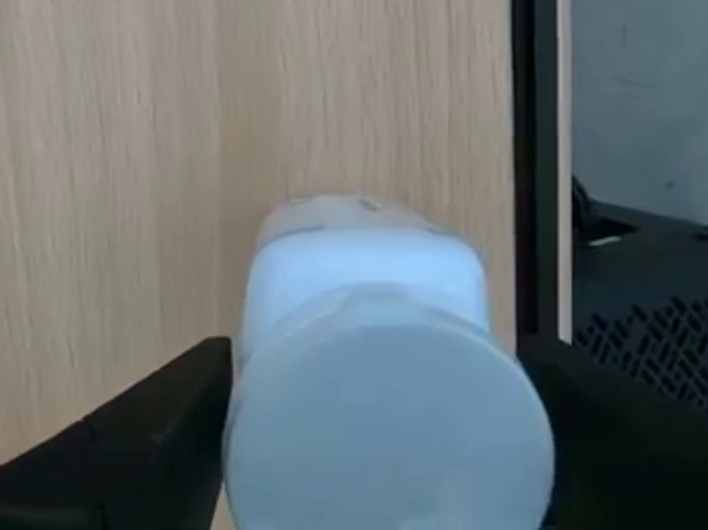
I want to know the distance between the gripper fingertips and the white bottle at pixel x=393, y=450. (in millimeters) 32 mm.
